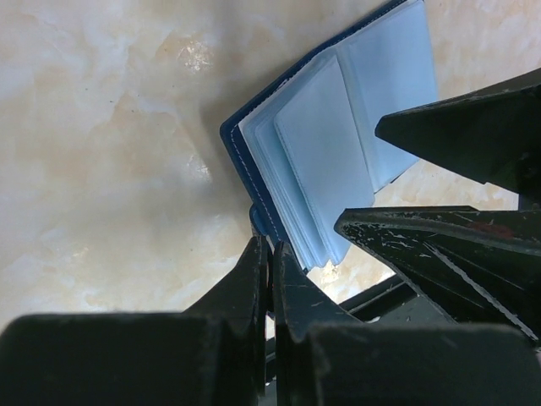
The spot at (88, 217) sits 15.2 centimetres from the camera.
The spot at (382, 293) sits 29.8 centimetres from the camera.
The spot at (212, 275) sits 19.7 centimetres from the camera.
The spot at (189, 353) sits 3.1 centimetres from the camera.
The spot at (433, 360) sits 3.1 centimetres from the camera.
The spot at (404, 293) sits 31.9 centimetres from the camera.
